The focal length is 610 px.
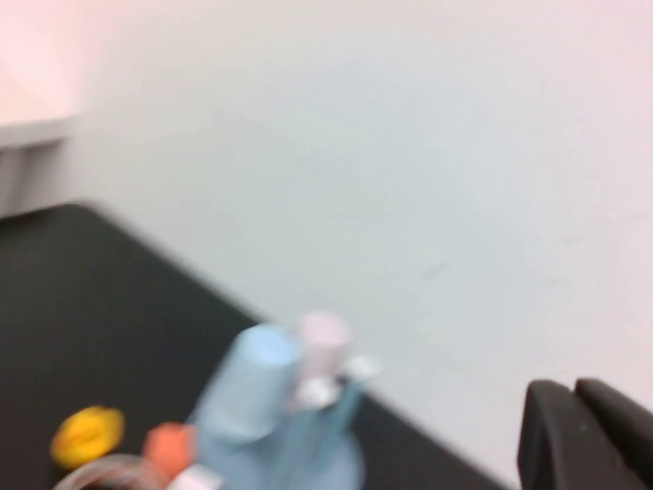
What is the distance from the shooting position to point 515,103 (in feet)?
2.019

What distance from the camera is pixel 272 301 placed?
32.65 inches

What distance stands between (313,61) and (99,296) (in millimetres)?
386

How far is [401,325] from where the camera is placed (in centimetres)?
74.6

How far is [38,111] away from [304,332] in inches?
24.13

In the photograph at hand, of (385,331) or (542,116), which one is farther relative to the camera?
(385,331)

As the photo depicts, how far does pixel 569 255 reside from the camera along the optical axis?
628 millimetres

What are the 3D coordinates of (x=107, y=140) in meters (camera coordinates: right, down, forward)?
(-0.305, -0.162, 0.897)

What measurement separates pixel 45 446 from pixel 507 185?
20.09 inches

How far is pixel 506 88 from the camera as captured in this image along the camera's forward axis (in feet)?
2.021

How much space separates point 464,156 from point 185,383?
39.2 centimetres

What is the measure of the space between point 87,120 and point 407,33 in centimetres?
50.4

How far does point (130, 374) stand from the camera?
671mm

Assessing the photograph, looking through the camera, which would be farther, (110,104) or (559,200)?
(110,104)

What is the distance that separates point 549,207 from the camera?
62.5cm

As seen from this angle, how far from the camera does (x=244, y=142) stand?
783 mm

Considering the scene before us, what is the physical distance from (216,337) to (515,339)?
357 millimetres

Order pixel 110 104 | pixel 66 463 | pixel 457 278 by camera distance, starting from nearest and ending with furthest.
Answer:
pixel 66 463 → pixel 457 278 → pixel 110 104

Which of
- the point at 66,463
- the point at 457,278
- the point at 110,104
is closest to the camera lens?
the point at 66,463

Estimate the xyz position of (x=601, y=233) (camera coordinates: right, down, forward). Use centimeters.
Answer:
(27.6, -1.8, 60.8)

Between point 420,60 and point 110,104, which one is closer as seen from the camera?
point 420,60

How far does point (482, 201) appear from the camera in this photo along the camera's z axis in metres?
0.657

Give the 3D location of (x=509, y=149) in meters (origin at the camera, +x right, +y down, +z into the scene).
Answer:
(0.194, -0.104, 0.629)
